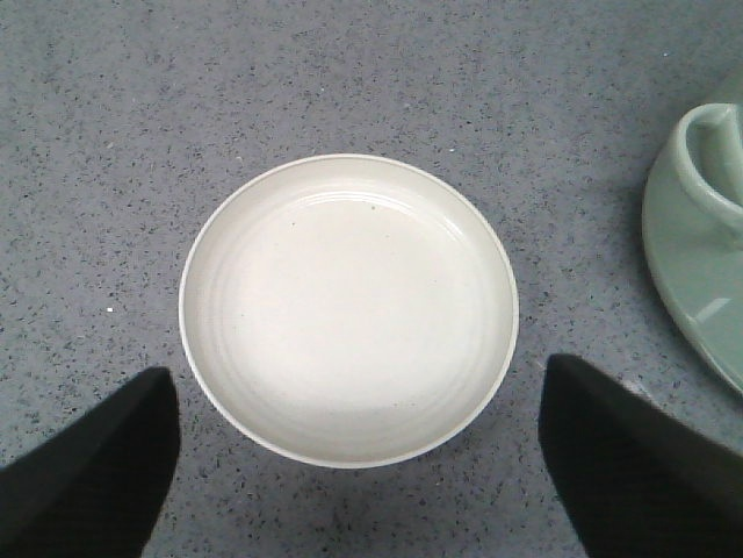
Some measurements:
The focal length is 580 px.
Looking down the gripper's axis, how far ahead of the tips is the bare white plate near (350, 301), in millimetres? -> 212
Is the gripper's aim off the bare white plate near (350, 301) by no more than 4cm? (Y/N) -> N
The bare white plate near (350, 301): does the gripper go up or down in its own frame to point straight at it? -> down
